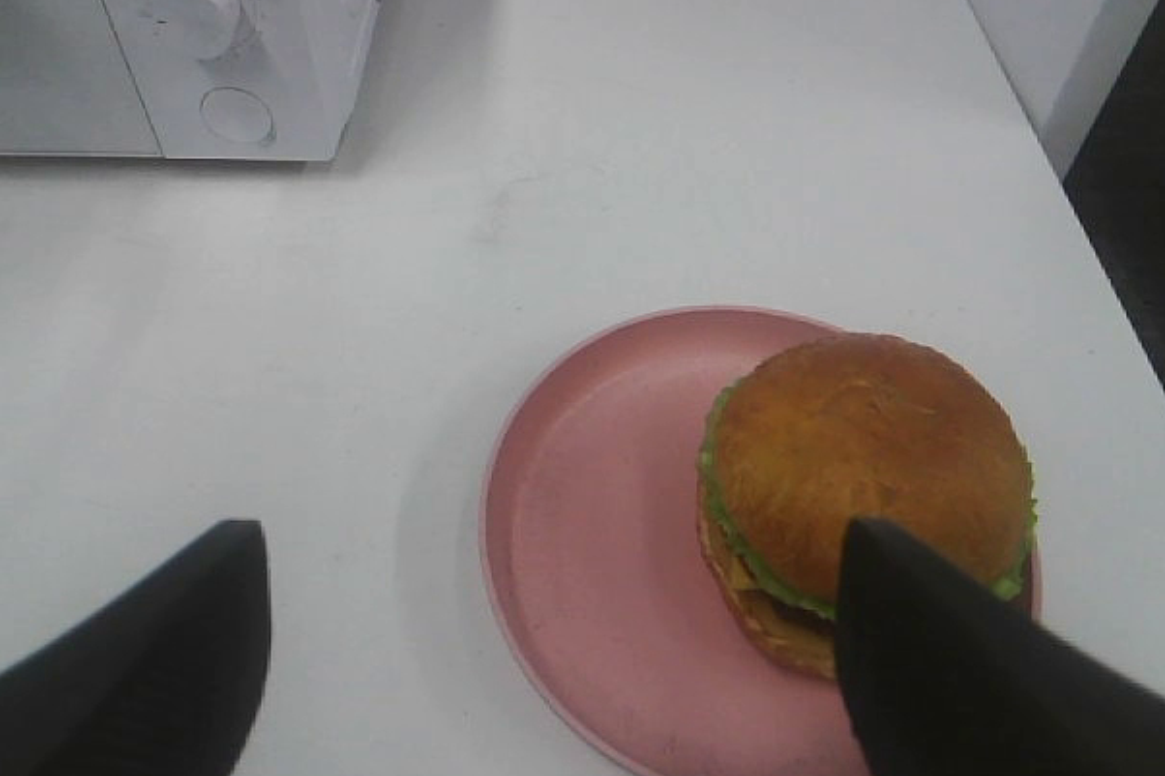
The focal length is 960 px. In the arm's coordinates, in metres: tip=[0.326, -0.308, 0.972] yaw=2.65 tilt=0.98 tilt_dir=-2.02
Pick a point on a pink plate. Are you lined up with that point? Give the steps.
Pink plate: pixel (595, 567)
Going straight down, the gripper lands: below the image
Error right in the image ≈ 0.007 m
Error up in the image ≈ 0.099 m
Image right, in the arm's axes = (cos(yaw), sin(yaw)) = (cos(2.65), sin(2.65)) = (-0.882, 0.472)
Image up, in the arm's axes = (-sin(yaw), cos(yaw)) = (-0.472, -0.882)
Move = error right · image right + error up · image up = 0.007 · (-0.882, 0.472) + 0.099 · (-0.472, -0.882) = (-0.053, -0.084) m
Target = tip + move = (0.326, -0.308) + (-0.053, -0.084) = (0.273, -0.392) m
Distance to move = √((-0.053)² + (-0.084)²) = 0.099 m
Lined up (within 0.02 m)? 0.099 ≥ 0.02, so no
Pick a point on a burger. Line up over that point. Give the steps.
Burger: pixel (866, 459)
Going straight down, the gripper lands: below the image
Error right in the image ≈ 0.093 m
Error up in the image ≈ 0.098 m
Image right, in the arm's axes = (cos(yaw), sin(yaw)) = (cos(2.65), sin(2.65)) = (-0.882, 0.472)
Image up, in the arm's axes = (-sin(yaw), cos(yaw)) = (-0.472, -0.882)
Move = error right · image right + error up · image up = 0.093 · (-0.882, 0.472) + 0.098 · (-0.472, -0.882) = (-0.128, -0.043) m
Target = tip + move = (0.326, -0.308) + (-0.128, -0.043) = (0.198, -0.351) m
Distance to move = √((-0.128)² + (-0.043)²) = 0.135 m
Already lined up (within 0.02 m)? 0.135 ≥ 0.02, so no
